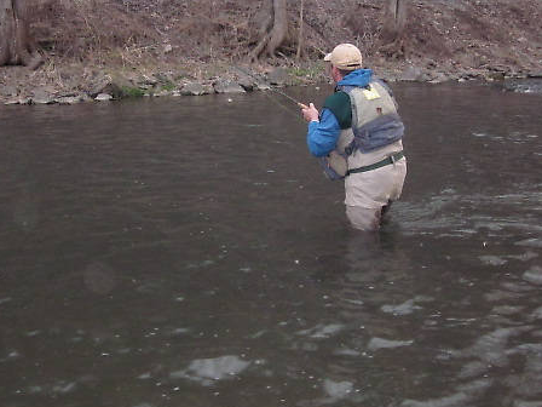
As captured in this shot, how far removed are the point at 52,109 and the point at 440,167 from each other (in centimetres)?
980

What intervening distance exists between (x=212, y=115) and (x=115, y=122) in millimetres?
2144

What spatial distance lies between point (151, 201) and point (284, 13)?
1656 centimetres

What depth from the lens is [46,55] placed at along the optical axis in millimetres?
21520

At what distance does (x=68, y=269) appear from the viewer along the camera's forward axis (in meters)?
6.87

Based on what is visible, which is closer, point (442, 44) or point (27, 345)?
point (27, 345)

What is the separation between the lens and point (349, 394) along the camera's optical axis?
4674mm

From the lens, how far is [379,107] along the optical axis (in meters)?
7.54

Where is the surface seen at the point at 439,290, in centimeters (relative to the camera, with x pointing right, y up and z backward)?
(137, -70, -637)

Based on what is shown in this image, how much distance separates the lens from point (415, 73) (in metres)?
25.0

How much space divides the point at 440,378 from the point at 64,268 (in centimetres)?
358

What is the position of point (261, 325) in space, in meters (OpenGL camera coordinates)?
(-0.07, -0.89, -5.68)

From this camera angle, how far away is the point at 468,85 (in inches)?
937

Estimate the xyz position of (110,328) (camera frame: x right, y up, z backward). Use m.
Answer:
(-1.16, -0.91, -5.59)

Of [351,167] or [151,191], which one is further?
[151,191]

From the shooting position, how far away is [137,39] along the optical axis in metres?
23.9

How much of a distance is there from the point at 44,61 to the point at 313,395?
1838 cm

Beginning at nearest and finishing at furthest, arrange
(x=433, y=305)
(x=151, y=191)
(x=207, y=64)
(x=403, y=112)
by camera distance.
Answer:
(x=433, y=305)
(x=151, y=191)
(x=403, y=112)
(x=207, y=64)

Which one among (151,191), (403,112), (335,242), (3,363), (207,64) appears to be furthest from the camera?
(207,64)

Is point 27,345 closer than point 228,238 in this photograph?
Yes

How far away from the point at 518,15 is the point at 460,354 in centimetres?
2984

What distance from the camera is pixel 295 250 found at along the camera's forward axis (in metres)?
7.43

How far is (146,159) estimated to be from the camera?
1184 centimetres
